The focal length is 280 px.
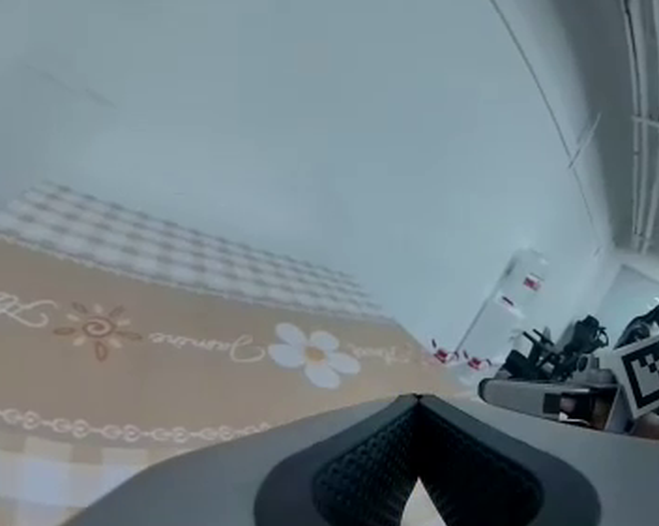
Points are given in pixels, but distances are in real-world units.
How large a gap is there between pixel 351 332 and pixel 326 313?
0.268 feet

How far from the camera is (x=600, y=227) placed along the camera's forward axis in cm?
234.3

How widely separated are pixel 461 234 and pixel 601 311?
3.981 m

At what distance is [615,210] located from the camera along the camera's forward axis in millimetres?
2387

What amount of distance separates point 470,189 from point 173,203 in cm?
130.1

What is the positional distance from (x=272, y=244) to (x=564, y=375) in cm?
223.7

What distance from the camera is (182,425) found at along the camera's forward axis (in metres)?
0.298

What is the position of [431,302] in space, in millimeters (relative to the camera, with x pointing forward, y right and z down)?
(1566, 584, 237)

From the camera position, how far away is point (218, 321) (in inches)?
20.13

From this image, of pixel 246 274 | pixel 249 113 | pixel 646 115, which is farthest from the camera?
pixel 646 115

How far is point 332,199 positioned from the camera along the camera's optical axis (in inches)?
41.19

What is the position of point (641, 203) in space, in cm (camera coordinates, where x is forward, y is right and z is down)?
(189.4, 343.6, -69.3)

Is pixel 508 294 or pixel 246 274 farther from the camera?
pixel 508 294

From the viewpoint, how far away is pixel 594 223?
2.211 meters

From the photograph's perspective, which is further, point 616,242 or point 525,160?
point 616,242

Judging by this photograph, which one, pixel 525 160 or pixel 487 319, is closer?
pixel 525 160

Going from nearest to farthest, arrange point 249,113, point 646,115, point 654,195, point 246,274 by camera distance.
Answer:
point 246,274
point 249,113
point 646,115
point 654,195

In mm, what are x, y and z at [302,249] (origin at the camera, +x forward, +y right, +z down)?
(1089, -102, -49)

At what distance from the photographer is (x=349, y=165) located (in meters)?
1.013

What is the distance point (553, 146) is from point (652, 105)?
3.111ft

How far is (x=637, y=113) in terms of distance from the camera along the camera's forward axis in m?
1.139

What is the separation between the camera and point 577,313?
3142 mm

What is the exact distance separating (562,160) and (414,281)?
152.5 centimetres
